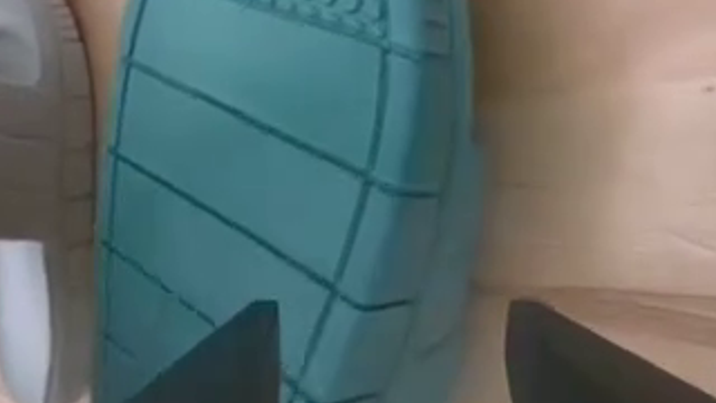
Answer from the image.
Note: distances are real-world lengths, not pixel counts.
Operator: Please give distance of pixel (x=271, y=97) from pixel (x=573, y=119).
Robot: approximately 0.068 metres
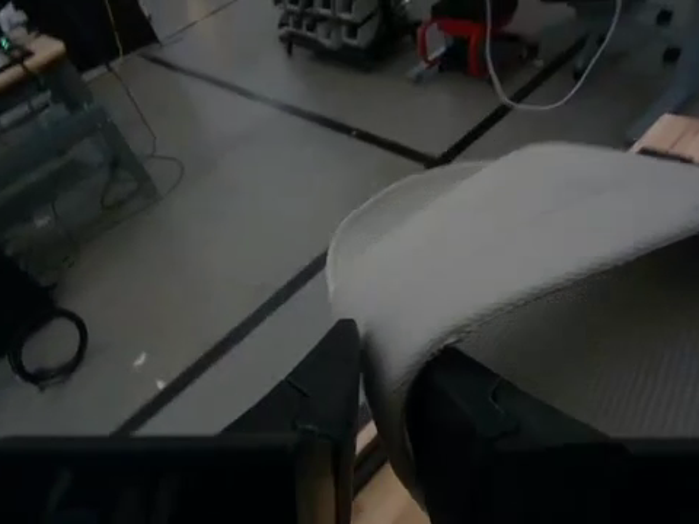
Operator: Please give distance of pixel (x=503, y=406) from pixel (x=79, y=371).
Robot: approximately 1.989 metres
